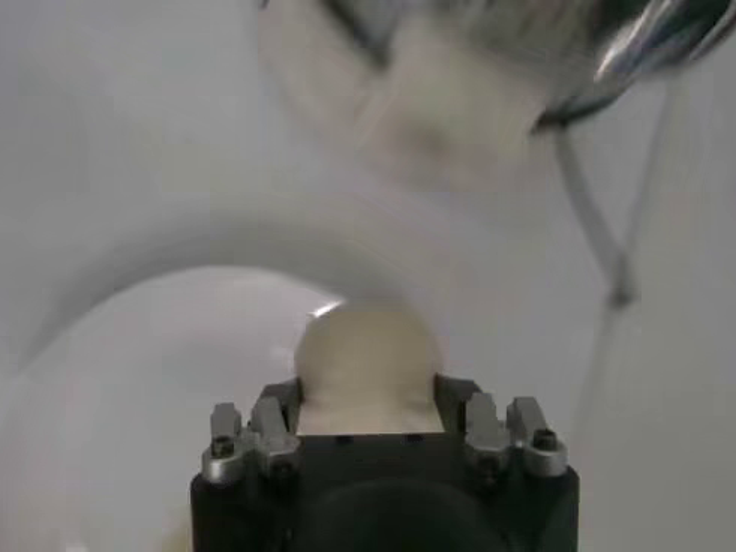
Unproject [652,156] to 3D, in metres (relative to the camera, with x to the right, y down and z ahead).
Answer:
(0.291, -0.122, 0.510)

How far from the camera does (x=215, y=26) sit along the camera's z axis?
382 millimetres

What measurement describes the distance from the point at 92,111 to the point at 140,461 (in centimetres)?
25.3

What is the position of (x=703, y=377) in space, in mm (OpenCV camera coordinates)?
(347, 105, 511)

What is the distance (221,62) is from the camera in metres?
0.382

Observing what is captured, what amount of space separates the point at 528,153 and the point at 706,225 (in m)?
0.221

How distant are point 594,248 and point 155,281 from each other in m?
0.395

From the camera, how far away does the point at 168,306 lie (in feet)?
1.133

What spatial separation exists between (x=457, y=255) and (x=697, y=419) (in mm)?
315

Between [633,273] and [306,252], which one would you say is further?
[633,273]

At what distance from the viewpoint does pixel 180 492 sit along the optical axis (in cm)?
35.1

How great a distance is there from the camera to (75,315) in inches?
13.42

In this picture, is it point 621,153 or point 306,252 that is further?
point 621,153

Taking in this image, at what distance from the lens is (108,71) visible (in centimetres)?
35.6

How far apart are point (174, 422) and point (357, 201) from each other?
0.221 m

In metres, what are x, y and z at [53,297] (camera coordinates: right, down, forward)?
(-0.220, 0.015, 0.337)

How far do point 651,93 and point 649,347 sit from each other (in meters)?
0.259

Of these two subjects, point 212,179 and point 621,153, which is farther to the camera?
point 621,153

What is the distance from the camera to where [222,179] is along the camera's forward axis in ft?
1.240

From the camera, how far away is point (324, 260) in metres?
0.399

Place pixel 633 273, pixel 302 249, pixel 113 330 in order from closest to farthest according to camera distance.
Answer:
pixel 113 330 → pixel 302 249 → pixel 633 273

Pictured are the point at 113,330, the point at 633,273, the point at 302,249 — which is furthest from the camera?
the point at 633,273

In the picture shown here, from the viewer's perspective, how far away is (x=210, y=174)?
37.5cm
